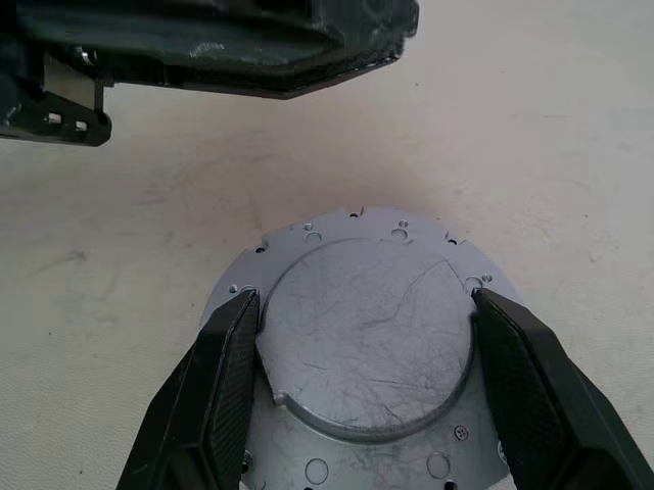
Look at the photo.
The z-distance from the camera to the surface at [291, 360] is 92 millimetres.
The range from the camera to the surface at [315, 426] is 86 millimetres.
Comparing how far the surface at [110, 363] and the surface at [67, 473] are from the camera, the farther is the surface at [110, 363].
